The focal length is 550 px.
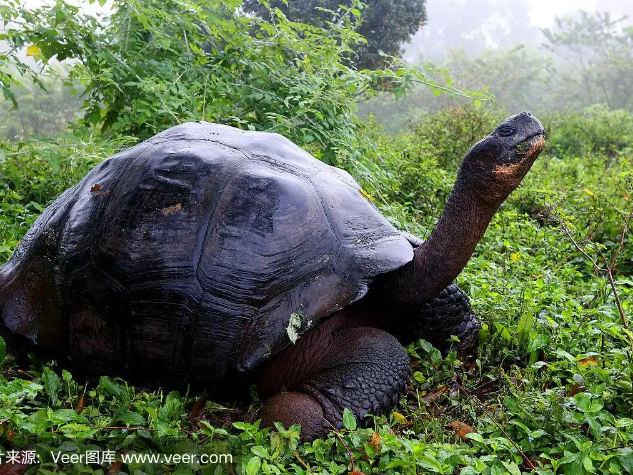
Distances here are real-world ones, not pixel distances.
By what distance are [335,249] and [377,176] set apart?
8.92 feet

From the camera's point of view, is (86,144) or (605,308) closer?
(605,308)

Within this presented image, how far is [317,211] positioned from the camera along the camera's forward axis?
247 cm

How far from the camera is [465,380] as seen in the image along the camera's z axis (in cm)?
256

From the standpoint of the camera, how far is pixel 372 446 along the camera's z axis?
74.7 inches

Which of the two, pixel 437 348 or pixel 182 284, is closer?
pixel 182 284

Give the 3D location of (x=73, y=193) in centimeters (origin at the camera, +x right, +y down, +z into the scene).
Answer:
(-126, -23, 291)

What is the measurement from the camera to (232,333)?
2.28 meters

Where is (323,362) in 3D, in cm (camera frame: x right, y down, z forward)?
(3, 56, 244)

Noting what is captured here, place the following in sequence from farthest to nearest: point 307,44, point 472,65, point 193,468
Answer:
point 472,65 > point 307,44 > point 193,468

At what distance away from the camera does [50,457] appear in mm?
1671

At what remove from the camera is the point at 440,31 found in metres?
72.4

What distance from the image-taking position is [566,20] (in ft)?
133

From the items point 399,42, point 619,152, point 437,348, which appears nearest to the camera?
point 437,348

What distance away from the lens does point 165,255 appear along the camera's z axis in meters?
2.37

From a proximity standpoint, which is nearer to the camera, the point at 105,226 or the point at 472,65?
the point at 105,226

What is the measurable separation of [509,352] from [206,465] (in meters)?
1.60

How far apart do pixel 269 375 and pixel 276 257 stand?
0.56m

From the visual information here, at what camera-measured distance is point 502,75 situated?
32.0 m

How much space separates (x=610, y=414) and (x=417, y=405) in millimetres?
780

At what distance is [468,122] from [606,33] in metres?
36.7

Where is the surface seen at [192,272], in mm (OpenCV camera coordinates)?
(-523, 146, 2338)

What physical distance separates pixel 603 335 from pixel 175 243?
79.5 inches
